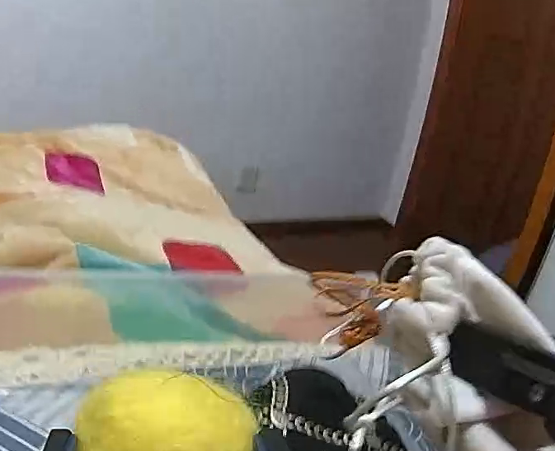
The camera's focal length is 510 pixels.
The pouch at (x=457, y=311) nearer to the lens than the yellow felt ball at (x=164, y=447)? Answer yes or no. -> No
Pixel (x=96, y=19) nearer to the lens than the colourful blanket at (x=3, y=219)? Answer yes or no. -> No
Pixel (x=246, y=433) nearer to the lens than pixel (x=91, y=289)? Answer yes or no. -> Yes
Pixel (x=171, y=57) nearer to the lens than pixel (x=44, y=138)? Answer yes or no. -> No
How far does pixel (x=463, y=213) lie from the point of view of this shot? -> Approx. 2148 millimetres
